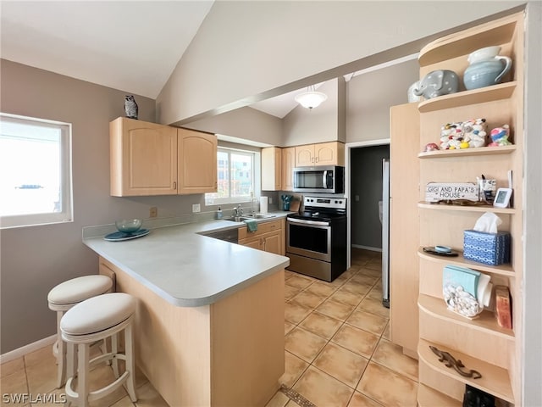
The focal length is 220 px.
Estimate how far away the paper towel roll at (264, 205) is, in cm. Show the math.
Edge pixels: (263, 196), (263, 214)
Actual span ~ 32.7 cm
Span in pixels = 214 - 196 = 18 px
Depth = focal length * actual span / span in pixels = 220 * 32.7 / 18 = 399.7 cm
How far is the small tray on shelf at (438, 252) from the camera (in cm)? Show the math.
Edge pixels: (422, 248), (458, 253)
Actual span ~ 21.2 cm
Span in pixels = sqrt((458 - 422)**2 + (253 - 248)**2) = 36 px
Depth = focal length * actual span / span in pixels = 220 * 21.2 / 36 = 129.6 cm
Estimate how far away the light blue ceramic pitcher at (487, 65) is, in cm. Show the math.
Edge pixels: (466, 67), (510, 67)
Actual span ~ 21.1 cm
Span in pixels = 510 - 466 = 44 px
Depth = focal length * actual span / span in pixels = 220 * 21.1 / 44 = 105.5 cm
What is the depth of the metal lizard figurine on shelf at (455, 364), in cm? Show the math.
Edge pixels: (429, 345), (479, 378)
Actual span ~ 33.2 cm
Span in pixels = sqrt((479 - 429)**2 + (378 - 345)**2) = 60 px
Depth = focal length * actual span / span in pixels = 220 * 33.2 / 60 = 121.7 cm
